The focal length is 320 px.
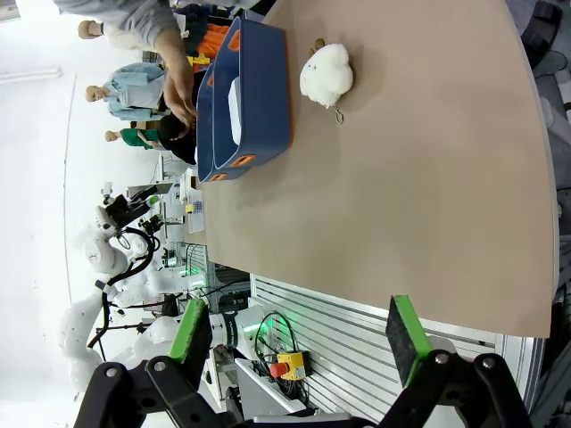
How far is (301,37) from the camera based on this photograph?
19.58 inches

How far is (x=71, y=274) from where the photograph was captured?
13.536 ft

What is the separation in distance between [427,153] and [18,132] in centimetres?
577.3

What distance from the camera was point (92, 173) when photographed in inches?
171.47

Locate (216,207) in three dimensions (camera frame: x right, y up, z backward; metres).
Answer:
(-0.228, 0.043, -1.042)

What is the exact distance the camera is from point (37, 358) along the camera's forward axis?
3.674 metres

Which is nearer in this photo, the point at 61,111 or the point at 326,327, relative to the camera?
the point at 326,327

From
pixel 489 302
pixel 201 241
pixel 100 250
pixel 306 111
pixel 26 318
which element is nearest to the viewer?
pixel 489 302

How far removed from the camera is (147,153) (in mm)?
4758

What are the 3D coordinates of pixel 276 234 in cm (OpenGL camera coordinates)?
(-1.9, -2.6, -61.9)

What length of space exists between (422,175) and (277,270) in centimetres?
38.2

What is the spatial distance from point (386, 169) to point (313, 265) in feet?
0.679

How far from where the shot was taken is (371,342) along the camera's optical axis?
57.8cm

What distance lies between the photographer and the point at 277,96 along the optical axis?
1.734 feet

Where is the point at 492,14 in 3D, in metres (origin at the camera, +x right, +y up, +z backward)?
(0.179, 0.178, -0.196)

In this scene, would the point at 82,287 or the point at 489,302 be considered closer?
the point at 489,302

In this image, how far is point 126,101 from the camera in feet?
8.166

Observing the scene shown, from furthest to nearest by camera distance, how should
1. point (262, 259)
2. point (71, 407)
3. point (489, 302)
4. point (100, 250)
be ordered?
1. point (71, 407)
2. point (100, 250)
3. point (262, 259)
4. point (489, 302)

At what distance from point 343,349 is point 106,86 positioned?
295.6 cm

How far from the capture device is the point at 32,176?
3.887 meters

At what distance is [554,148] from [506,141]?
104.2 cm

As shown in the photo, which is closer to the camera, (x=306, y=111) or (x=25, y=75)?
(x=306, y=111)

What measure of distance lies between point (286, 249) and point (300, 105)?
0.826 feet
